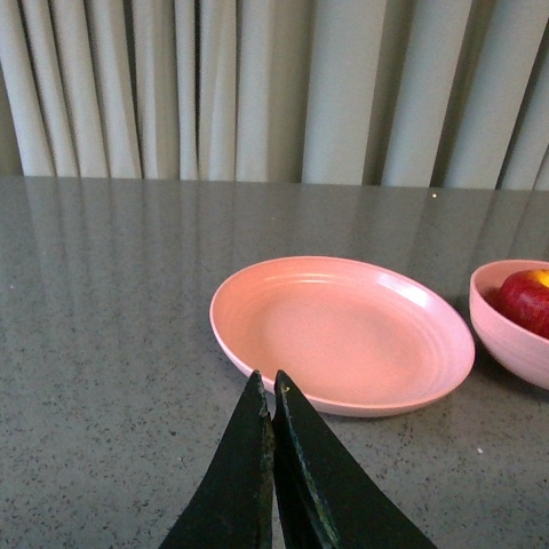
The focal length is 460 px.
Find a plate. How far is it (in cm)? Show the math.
Position in the image: (372, 345)
Edges: (215, 294), (464, 377)
Span in pixels = √((464 - 215)² + (377 - 294)²) = 262 px
Real span ≈ 18.7 cm
Depth = focal length · real span / span in pixels = 460 · 18.7 / 262 = 32.8 cm
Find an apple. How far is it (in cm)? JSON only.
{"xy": [542, 300], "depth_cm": 31.6}
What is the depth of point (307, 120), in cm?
70.8
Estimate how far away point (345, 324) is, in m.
0.38
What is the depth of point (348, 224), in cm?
58.5
